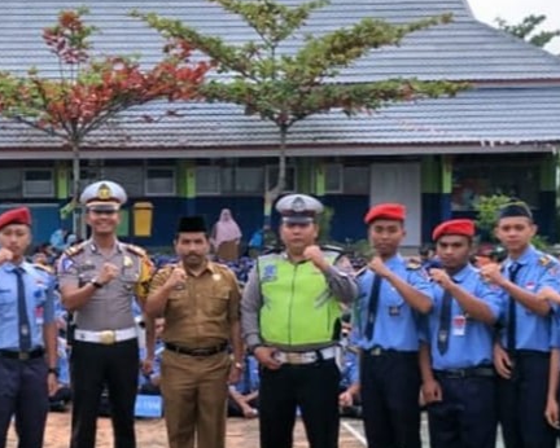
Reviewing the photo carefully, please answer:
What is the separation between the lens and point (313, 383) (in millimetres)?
6329

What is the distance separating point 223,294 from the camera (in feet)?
21.2

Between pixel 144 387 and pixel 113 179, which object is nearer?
pixel 144 387

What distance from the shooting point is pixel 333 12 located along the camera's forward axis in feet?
78.4

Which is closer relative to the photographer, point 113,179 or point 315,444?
point 315,444

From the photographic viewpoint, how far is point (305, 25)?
908 inches

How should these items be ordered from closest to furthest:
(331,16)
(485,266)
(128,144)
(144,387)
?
(485,266) → (144,387) → (128,144) → (331,16)

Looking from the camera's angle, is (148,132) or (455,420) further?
(148,132)

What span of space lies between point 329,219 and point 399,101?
232 centimetres

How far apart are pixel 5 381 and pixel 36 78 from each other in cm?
1254

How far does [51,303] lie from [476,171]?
15.7 meters

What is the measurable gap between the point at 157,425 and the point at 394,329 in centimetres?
370

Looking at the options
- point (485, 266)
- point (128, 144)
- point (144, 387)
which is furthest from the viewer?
point (128, 144)

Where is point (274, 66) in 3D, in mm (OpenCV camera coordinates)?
(-94, -2455, 18241)

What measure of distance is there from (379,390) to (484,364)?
631 millimetres

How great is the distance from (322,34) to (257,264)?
16.6 meters

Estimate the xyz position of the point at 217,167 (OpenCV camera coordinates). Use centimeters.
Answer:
(-113, -101, 2085)

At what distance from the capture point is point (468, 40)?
23267mm

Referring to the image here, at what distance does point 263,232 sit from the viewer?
19.1 metres

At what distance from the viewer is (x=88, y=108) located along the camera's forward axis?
1805cm

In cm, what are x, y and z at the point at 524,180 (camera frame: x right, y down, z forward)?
(441, -78, 2122)

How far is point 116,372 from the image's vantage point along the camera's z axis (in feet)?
21.0

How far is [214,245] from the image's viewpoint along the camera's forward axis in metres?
18.1
